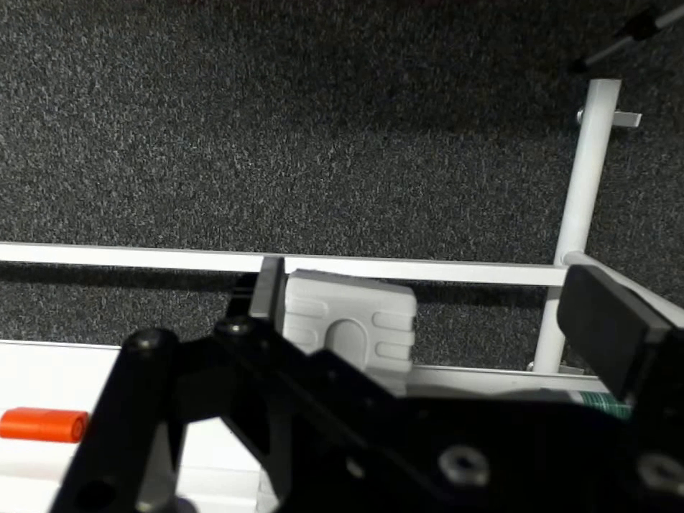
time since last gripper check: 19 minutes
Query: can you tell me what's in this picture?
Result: a black gripper is over a white surface with a pale grey plastic object and an orange cylindrical item, next to a white metal frame above dark carpet.
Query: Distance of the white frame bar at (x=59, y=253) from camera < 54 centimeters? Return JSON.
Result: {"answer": false}
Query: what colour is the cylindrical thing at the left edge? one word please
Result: orange
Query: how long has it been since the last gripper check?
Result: it has been 19 minutes since the last gripper check.
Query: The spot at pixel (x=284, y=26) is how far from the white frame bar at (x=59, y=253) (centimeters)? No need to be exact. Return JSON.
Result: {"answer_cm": 52}
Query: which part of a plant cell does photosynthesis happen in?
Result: the chloroplasts
